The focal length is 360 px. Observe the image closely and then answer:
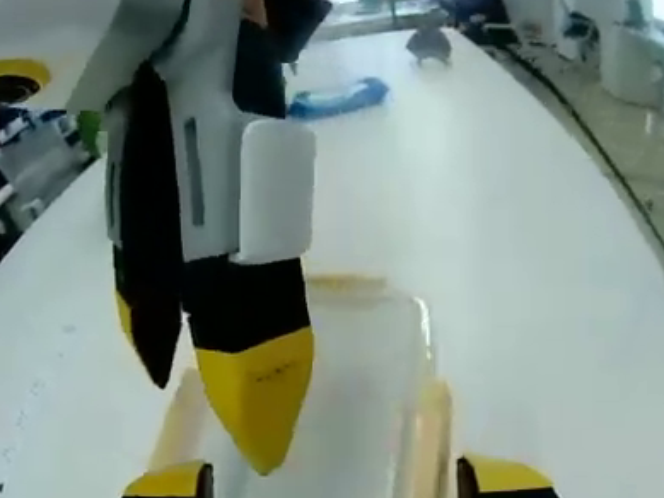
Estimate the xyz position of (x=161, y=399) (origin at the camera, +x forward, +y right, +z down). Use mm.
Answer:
(230, -128, 108)

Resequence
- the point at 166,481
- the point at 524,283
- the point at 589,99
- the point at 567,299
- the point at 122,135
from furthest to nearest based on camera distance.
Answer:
the point at 589,99 > the point at 524,283 > the point at 567,299 > the point at 122,135 > the point at 166,481

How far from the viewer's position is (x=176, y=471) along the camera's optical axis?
8.6cm

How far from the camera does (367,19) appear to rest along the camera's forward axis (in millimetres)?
2801

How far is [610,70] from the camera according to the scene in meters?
2.426

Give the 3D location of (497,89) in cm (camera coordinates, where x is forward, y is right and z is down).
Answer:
(58.1, 30.2, -30.6)

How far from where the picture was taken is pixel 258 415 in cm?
9.0

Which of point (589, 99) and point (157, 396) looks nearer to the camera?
point (157, 396)

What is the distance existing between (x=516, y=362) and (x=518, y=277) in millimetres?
75

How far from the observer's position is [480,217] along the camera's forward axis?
0.307 metres

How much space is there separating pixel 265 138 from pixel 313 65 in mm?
1135

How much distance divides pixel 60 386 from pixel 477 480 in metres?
0.364

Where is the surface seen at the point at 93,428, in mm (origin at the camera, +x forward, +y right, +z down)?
(219, -195, 138)

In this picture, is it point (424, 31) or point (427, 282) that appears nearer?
point (427, 282)

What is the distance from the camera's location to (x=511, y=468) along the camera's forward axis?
3.13 inches

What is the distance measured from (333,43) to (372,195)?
1.401m

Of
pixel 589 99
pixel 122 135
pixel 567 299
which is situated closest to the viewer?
pixel 122 135

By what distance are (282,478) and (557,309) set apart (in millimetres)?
210

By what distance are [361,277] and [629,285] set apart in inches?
8.62

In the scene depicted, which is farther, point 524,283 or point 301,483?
point 524,283

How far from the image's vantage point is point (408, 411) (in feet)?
0.618

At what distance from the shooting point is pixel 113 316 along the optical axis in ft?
1.058

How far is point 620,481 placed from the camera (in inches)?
4.58
